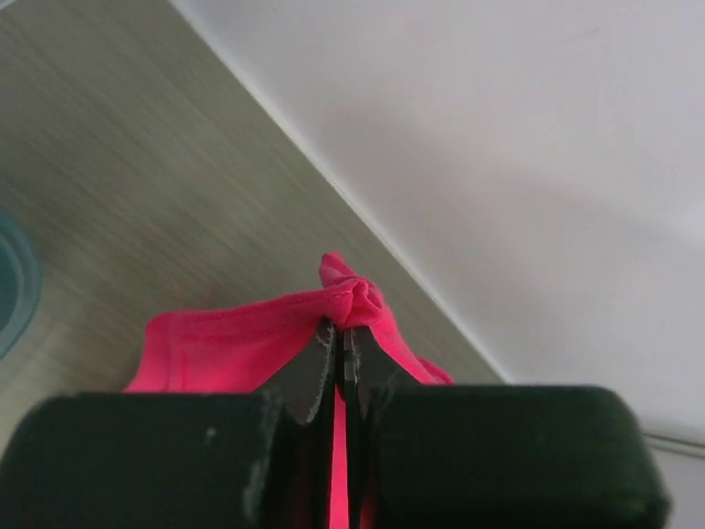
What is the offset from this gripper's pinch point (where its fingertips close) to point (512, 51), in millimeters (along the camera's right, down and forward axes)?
(149, -216, 244)

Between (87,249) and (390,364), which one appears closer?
(390,364)

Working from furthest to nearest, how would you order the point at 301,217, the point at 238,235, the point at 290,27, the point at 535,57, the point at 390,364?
the point at 301,217 > the point at 238,235 > the point at 290,27 > the point at 535,57 > the point at 390,364

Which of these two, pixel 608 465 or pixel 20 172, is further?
pixel 20 172

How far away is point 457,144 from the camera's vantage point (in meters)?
0.506

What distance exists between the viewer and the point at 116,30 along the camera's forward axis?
47.6 centimetres

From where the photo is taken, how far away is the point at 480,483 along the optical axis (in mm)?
30

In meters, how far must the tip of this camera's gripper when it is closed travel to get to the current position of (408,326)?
0.614

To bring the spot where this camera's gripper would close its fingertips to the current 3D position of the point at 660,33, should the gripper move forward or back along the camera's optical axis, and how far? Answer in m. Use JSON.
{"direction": "forward", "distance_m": 0.184}

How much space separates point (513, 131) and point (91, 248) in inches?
18.11

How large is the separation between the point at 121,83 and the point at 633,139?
535 mm

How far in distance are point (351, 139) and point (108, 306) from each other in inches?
14.00

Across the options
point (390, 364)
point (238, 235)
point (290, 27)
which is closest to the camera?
point (390, 364)

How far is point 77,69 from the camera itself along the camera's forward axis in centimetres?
44.9

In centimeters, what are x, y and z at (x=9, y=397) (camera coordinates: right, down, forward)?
(-31.7, 12.0, 39.3)

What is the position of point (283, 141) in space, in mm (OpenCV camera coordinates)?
(-99, -177, 611)

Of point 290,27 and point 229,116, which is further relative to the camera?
point 229,116

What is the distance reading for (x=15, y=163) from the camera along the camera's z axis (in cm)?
40.9

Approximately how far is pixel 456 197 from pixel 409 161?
80 mm

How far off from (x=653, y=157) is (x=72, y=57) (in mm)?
594

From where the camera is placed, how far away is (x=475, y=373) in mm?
870

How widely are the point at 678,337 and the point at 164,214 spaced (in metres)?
0.697

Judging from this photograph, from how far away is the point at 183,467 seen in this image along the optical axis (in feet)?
0.099

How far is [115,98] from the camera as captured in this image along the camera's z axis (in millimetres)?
471

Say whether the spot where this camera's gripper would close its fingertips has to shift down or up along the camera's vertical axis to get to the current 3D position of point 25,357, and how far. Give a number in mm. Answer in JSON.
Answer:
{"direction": "down", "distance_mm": 67}

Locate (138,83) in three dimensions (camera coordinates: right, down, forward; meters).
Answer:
(-0.245, -0.209, 0.487)

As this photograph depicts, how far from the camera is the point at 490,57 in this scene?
1.333 feet
